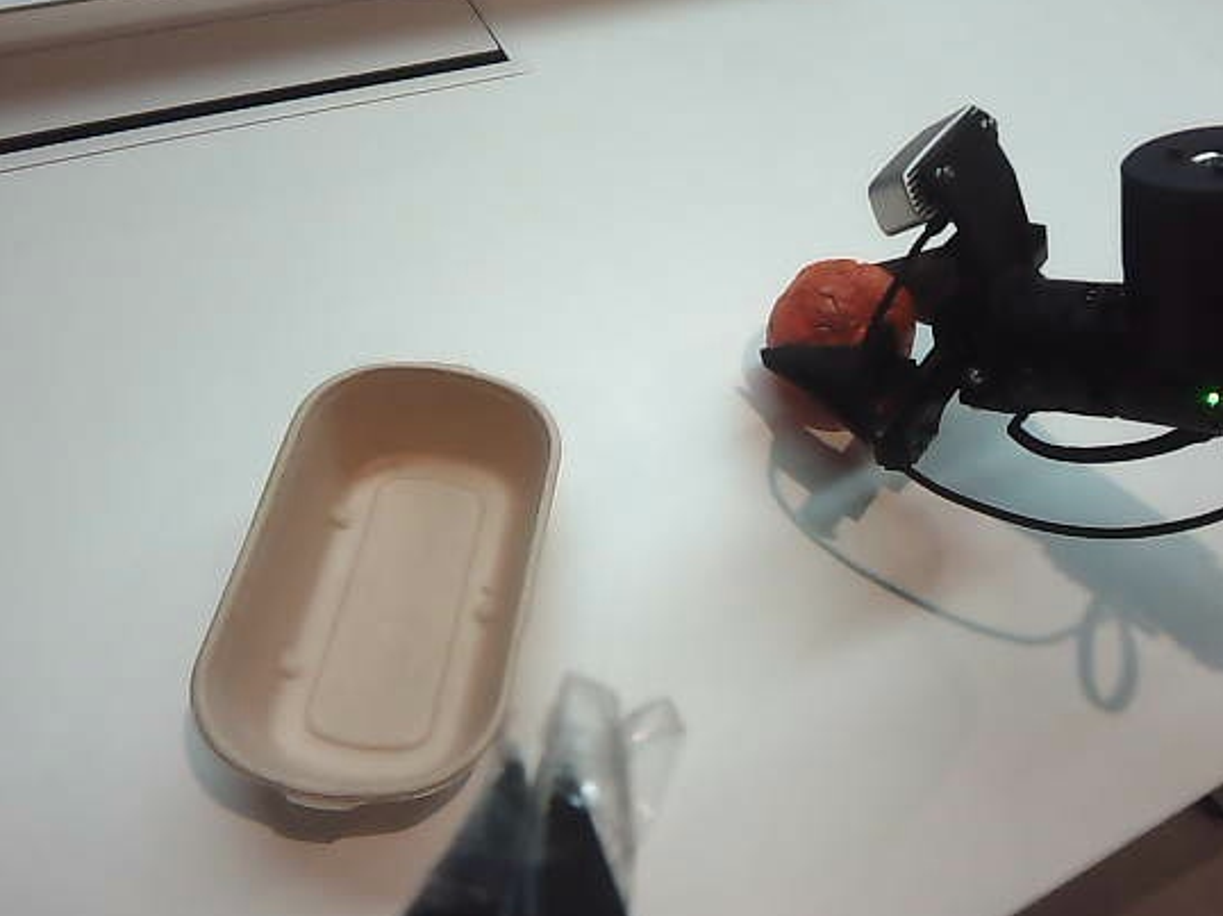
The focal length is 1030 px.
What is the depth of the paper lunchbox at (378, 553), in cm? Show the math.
Real size ≈ 19.4 cm
Opposite edges: (323, 830), (416, 364)
Size in the image = sqrt((416 - 323)^2 + (830 - 364)^2) = 475 px
Distance from the camera = focal length * real size / size in the image = 1030 * 19.4 / 475 = 42.1 cm
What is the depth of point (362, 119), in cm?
64.7
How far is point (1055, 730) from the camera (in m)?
0.448
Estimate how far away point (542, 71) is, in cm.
69.9
